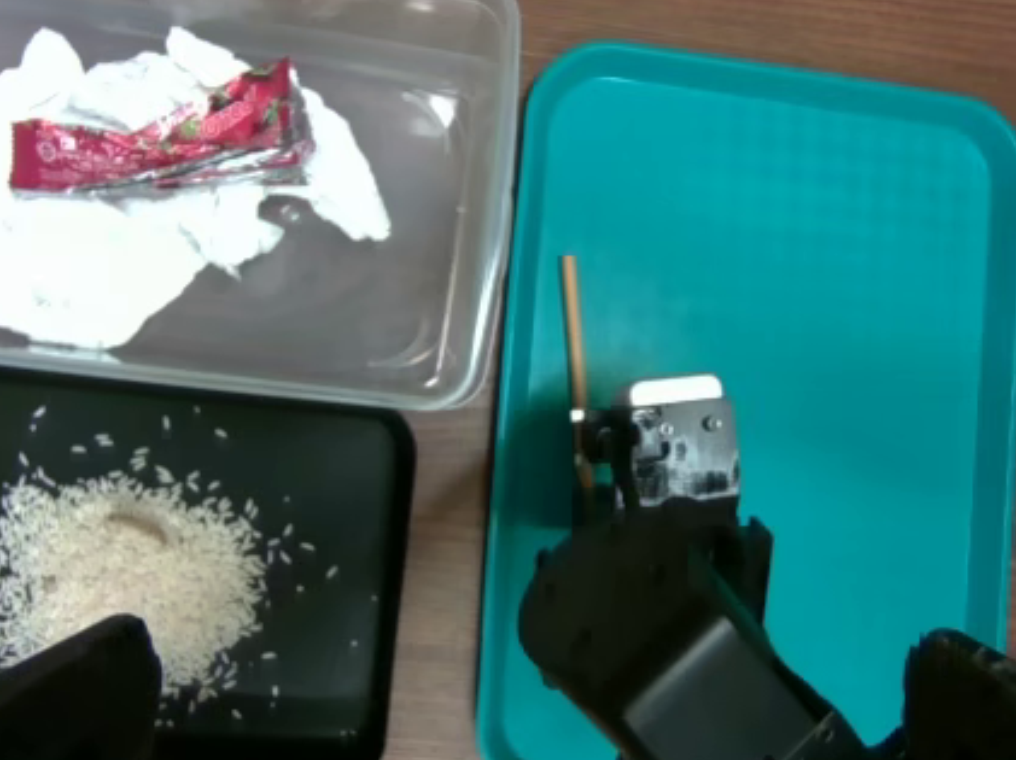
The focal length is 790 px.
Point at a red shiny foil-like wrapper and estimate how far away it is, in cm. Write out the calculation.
Location: (230, 138)
Edge pixels: (10, 184), (304, 116)
Span in the image = sqrt((304 - 10)^2 + (184 - 116)^2) = 302 px
True span ≈ 13.3 cm
Distance from the camera = focal length * true span / span in the image = 790 * 13.3 / 302 = 34.8 cm
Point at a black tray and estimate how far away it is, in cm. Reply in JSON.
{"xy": [317, 462], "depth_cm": 40.7}
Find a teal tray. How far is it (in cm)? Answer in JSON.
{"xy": [783, 203], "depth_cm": 45.3}
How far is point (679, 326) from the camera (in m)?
0.44
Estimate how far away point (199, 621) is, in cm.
39.4
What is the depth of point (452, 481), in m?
0.42
